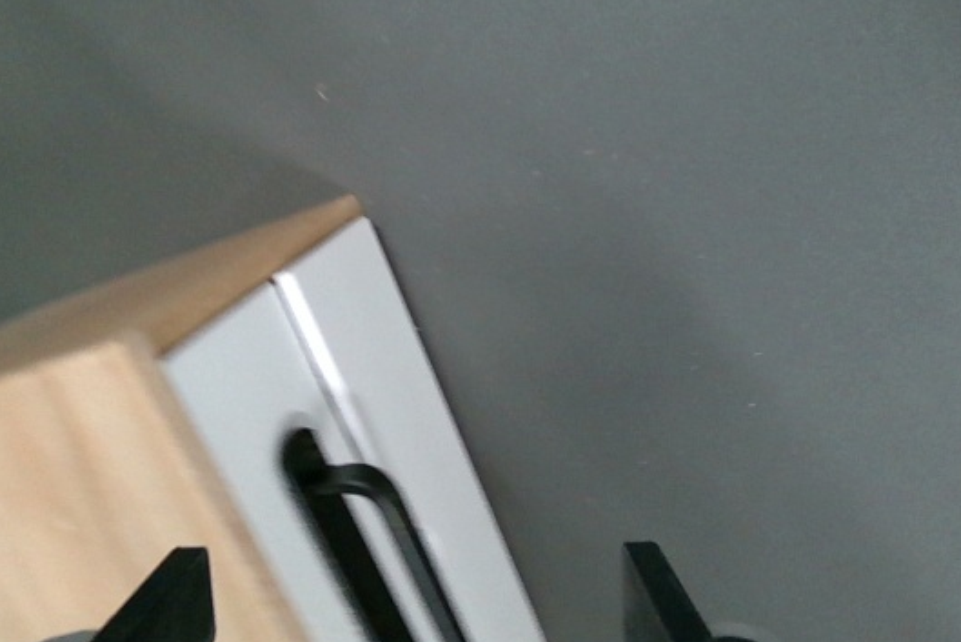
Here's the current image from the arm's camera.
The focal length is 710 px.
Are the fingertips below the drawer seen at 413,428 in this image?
Yes.
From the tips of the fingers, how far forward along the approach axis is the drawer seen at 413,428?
Looks like 21.3 cm.
